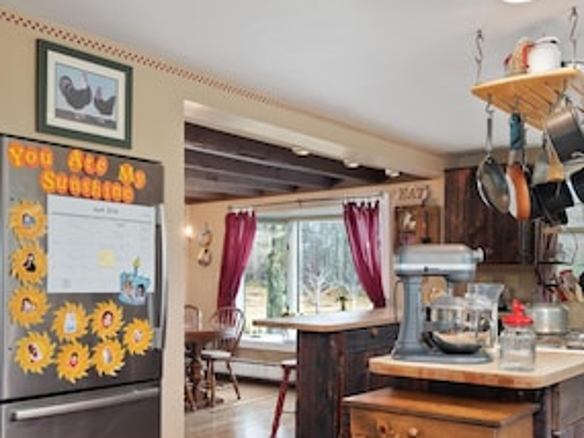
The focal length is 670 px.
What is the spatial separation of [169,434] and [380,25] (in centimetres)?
225

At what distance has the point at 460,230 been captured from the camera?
5911 millimetres

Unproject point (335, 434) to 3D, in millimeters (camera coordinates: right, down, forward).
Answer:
(295, 1464, 4434)

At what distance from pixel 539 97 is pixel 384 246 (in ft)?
12.8

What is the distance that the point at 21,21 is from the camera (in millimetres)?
2979

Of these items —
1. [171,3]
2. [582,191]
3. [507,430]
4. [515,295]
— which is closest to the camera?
[507,430]

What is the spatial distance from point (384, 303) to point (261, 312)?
1938 millimetres

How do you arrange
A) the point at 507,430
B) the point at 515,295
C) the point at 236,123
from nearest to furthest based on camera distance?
the point at 507,430
the point at 236,123
the point at 515,295

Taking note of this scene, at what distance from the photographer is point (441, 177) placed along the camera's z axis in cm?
627

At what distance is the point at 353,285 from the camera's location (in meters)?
7.39

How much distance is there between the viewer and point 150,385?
3.32 m

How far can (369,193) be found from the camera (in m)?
6.98

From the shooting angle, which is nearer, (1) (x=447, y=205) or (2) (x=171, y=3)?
(2) (x=171, y=3)

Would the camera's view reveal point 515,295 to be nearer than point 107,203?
No

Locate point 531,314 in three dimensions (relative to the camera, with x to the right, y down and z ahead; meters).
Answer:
(1.19, 0.47, 3.25)

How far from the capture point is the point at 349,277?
24.4ft

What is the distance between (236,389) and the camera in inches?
269

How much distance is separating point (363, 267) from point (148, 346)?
12.8ft

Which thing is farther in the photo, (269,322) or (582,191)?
(269,322)

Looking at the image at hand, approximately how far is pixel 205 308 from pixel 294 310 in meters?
1.18

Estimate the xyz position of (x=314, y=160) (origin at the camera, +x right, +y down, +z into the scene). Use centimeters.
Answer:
(21, -51, 606)

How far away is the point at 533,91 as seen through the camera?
9.53ft

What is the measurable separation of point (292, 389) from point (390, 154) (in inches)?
113
